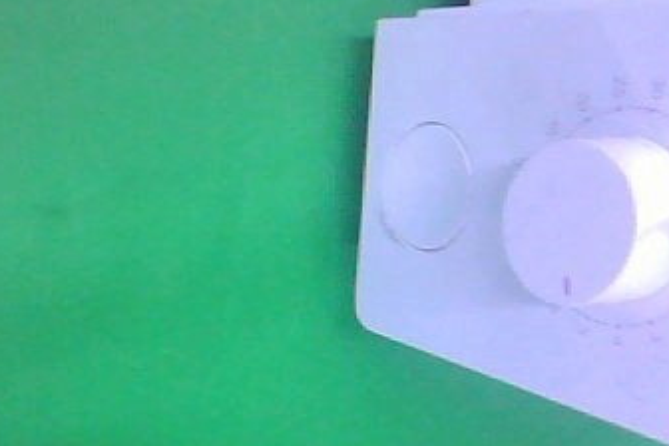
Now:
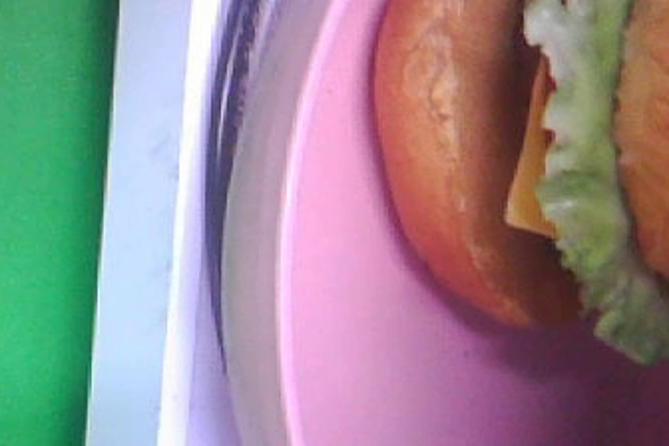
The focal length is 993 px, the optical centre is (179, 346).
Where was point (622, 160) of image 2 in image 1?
out of view
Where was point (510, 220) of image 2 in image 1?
out of view
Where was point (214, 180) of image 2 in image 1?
out of view
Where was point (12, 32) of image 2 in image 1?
out of view
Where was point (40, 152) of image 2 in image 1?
out of view
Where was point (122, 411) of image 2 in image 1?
out of view
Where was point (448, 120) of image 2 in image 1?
out of view
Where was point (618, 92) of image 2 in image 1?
out of view
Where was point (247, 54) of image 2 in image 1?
out of view
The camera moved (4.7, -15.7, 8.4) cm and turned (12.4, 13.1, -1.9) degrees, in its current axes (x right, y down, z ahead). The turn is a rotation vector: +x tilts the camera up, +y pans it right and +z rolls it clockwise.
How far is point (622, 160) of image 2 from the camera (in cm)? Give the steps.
Match in image 1: out of view, so can't triangulate
Depth by eye ~ 19.0 cm
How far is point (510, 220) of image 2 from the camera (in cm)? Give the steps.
Match in image 1: out of view, so can't triangulate
Depth by eye ~ 20.1 cm
